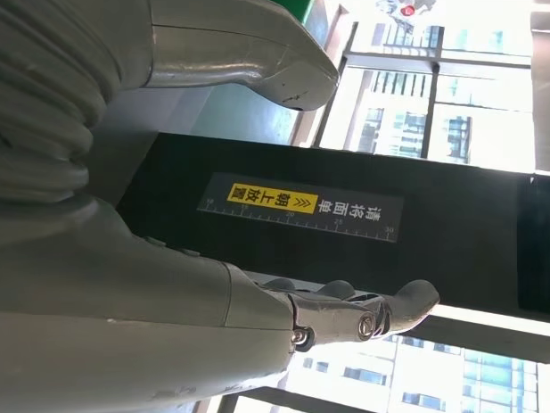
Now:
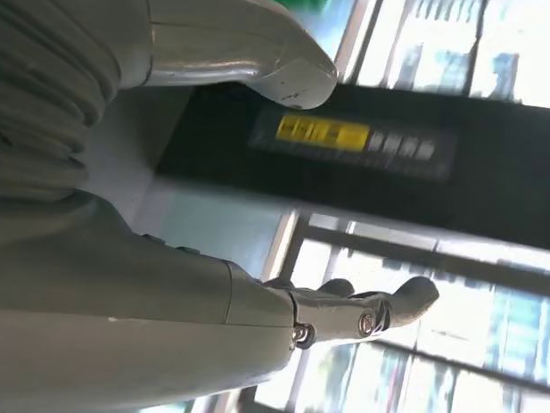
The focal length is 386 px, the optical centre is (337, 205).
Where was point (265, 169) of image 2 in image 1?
[214, 232]
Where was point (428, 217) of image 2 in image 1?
[378, 279]
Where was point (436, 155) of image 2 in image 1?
[385, 217]
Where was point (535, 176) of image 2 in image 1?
[480, 236]
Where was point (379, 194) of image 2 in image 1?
[329, 257]
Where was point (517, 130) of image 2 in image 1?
[461, 192]
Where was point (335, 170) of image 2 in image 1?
[286, 233]
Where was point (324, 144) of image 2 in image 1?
[274, 208]
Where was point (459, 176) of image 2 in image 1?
[408, 237]
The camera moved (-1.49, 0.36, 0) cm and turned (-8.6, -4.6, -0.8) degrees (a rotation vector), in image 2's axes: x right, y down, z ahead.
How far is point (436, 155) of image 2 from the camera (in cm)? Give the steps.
Match in image 1: (385, 217)
Lens distortion: small
Without the rotation = (385, 217) rotated by (8.6, 4.6, 0.8) degrees = (418, 159)
Parallax in x = 418 − 436 = -18 px
Pixels from centre = 418 − 337 = 81 px
Depth = (focal length × move right − pixels from centre × move ahead) ÷ parallax = (386 × (-1.49) − 81 × 0) ÷ (-18) = (-575.14 − 0) ÷ (-18) = -575.14 ÷ (-18) = 32.0 cm
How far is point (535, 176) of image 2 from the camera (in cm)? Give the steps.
Match in image 1: (480, 236)
Lens distortion: small
Without the rotation = (480, 236) rotated by (8.6, 4.6, 0.8) degrees = (516, 180)
Parallax in x = 516 − 535 = -19 px
Pixels from centre = 516 − 337 = 179 px
Depth = (focal length × move right − pixels from centre × move ahead) ÷ parallax = (386 × (-1.49) − 179 × 0) ÷ (-19) = (-575.14 − 0) ÷ (-19) = -575.14 ÷ (-19) = 30.3 cm
